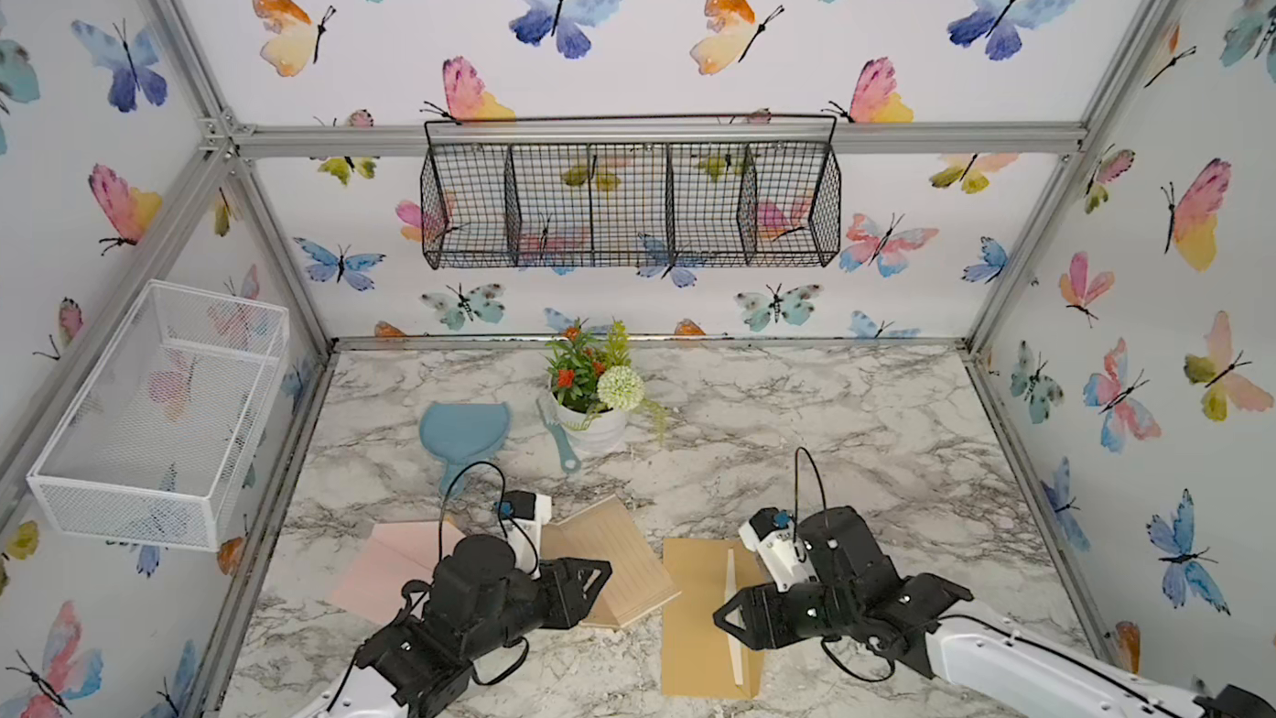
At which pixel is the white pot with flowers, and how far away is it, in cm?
(593, 385), 97.3 cm
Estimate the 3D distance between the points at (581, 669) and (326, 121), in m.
0.818
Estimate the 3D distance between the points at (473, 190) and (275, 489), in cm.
57.0
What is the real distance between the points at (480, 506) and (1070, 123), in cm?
99.1
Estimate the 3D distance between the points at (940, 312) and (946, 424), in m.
0.220
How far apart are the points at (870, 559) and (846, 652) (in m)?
0.289
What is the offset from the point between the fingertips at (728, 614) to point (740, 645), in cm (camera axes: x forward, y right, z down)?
5.9, 2.5, 5.8
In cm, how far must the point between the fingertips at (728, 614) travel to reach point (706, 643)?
8.7
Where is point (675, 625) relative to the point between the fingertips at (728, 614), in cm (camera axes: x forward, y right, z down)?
8.0, -5.7, 3.9
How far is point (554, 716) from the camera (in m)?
0.841
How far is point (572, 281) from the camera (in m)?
1.179
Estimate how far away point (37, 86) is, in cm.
69.1
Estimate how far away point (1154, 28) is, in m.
0.831
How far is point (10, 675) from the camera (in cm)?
65.5
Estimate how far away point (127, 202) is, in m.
0.810
